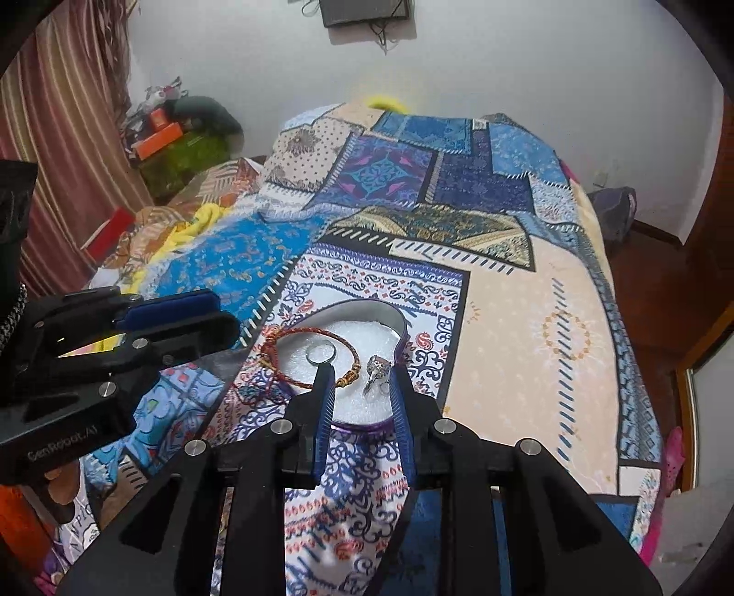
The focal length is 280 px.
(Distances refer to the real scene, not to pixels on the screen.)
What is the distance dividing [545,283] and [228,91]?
6.113 ft

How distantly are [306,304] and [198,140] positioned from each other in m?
1.646

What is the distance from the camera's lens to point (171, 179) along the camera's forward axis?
4.231 ft

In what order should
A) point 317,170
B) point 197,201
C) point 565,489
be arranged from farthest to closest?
1. point 197,201
2. point 317,170
3. point 565,489

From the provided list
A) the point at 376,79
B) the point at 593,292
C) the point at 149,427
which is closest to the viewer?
the point at 149,427

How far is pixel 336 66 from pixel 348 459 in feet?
5.077

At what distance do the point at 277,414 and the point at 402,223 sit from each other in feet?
0.810

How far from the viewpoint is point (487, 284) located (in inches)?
10.00

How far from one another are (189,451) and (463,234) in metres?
0.318

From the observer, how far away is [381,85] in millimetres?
1082

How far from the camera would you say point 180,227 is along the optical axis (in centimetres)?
57.9

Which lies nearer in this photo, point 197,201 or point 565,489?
point 565,489

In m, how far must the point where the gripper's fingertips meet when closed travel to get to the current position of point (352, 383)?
0.049

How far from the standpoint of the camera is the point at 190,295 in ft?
0.432

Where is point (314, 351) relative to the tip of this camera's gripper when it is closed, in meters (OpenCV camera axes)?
(-0.032, -0.002, 0.069)

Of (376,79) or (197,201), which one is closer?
(197,201)

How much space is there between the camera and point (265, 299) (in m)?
0.266

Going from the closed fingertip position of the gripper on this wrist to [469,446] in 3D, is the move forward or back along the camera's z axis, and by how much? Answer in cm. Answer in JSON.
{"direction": "back", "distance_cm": 6.2}

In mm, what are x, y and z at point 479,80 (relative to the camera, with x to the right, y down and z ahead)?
(560, -1026, 910)

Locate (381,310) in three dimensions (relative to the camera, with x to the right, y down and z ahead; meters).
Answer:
(0.018, 0.005, 0.215)

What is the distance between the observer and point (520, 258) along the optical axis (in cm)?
27.5

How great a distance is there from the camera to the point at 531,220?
367 millimetres

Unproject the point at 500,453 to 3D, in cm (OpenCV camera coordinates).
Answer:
(4.2, 4.4, 6.7)

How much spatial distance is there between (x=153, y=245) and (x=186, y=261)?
1.910ft

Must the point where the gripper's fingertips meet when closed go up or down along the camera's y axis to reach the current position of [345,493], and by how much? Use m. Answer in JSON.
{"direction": "down", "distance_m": 0.080}

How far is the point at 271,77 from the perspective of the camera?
113.1cm
